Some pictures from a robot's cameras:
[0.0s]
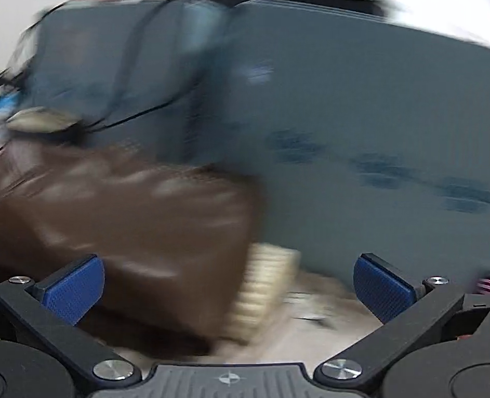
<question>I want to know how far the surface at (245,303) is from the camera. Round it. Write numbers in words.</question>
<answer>twenty-seven centimetres</answer>
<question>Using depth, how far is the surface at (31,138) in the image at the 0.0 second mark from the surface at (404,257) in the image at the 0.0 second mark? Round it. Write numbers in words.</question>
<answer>fifty centimetres</answer>
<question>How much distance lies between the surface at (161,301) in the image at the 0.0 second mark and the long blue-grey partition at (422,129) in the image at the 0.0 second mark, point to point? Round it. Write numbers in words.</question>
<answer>twenty-seven centimetres</answer>
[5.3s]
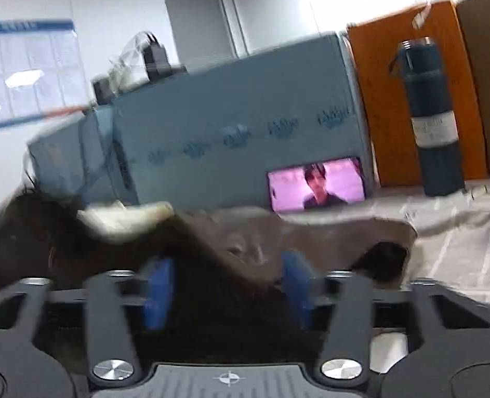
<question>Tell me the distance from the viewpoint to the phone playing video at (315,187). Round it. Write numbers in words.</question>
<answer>sixty-three centimetres</answer>
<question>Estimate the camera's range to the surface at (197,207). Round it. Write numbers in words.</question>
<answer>seventy-five centimetres</answer>
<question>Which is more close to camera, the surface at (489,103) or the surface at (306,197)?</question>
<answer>the surface at (489,103)</answer>
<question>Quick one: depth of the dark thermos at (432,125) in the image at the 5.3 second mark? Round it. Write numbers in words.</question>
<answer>forty-eight centimetres</answer>
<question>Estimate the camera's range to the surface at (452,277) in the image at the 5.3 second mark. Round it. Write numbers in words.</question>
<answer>thirty-one centimetres</answer>
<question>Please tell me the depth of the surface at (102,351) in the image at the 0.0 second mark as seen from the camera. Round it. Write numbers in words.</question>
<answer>six centimetres</answer>
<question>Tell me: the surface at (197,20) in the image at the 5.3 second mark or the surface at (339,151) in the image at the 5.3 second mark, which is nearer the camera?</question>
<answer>the surface at (339,151) in the image at the 5.3 second mark</answer>
